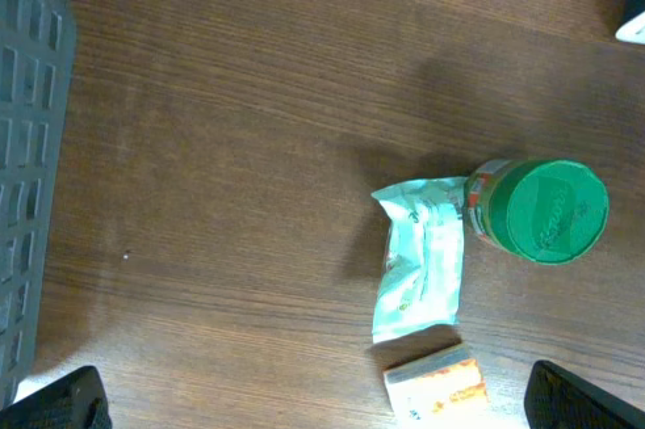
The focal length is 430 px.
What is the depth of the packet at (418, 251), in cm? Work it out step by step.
Real size ≈ 11.3 cm
Edges: (418, 180), (420, 330)
Size in the image = sqrt((420 - 418)^2 + (330 - 180)^2) = 150 px
Distance from the camera = focal length * real size / size in the image = 430 * 11.3 / 150 = 32.4 cm
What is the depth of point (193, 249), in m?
0.344
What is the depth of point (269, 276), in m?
0.351
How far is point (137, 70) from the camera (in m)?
0.319
